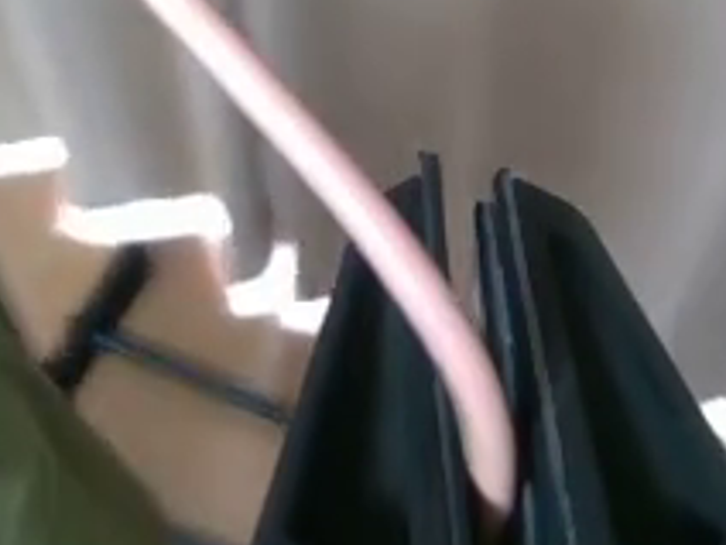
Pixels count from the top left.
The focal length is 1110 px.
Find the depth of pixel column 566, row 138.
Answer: Around 0.816 m
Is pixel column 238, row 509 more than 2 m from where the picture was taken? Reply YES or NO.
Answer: NO
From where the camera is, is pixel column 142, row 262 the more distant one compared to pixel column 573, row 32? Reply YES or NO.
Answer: YES
